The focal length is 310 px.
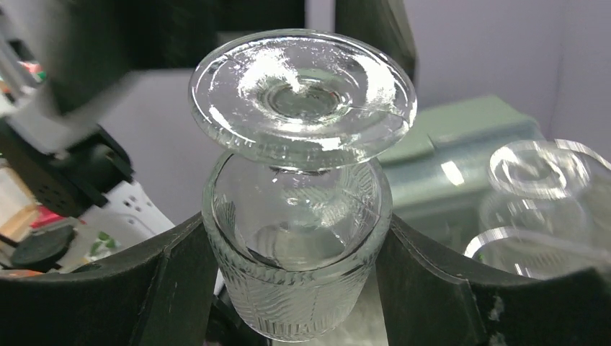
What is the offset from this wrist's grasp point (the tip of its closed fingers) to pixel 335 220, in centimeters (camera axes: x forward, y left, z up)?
(-4.9, -1.3, 0.3)

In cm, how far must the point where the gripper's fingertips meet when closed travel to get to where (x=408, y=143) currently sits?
39.2

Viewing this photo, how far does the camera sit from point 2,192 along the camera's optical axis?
1320mm

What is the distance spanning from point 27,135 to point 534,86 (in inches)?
34.72

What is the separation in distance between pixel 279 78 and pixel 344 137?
0.094 ft

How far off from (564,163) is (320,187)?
0.648 feet

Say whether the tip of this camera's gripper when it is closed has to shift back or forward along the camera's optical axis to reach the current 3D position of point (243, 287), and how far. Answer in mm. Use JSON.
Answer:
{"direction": "back", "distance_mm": 43}

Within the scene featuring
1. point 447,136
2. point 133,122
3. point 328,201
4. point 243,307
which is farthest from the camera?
point 133,122

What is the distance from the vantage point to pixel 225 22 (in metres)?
0.156

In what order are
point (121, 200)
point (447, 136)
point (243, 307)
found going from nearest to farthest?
point (243, 307) → point (121, 200) → point (447, 136)

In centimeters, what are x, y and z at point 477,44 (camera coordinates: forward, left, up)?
(62.9, -33.7, 25.8)

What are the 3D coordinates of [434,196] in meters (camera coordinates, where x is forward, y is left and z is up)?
(0.465, -0.184, -0.037)

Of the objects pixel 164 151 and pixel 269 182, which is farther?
pixel 164 151

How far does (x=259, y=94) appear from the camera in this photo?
8.4cm

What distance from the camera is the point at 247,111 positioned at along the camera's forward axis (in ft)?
0.258

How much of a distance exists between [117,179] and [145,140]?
0.967ft

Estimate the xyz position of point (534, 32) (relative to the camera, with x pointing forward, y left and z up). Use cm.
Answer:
(63.0, -45.6, 28.3)

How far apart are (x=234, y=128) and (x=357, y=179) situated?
0.047 metres

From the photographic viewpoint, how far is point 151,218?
405 millimetres

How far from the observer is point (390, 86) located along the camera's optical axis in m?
0.088

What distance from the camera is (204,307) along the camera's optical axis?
118mm

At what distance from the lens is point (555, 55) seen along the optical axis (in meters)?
0.659

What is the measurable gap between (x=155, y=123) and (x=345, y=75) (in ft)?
2.108

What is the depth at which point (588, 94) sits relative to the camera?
62.5 centimetres

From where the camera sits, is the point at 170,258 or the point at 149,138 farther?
the point at 149,138

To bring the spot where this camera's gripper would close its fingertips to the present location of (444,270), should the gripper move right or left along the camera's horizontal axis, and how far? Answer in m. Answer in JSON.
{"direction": "right", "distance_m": 0.037}

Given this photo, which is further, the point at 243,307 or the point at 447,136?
the point at 447,136
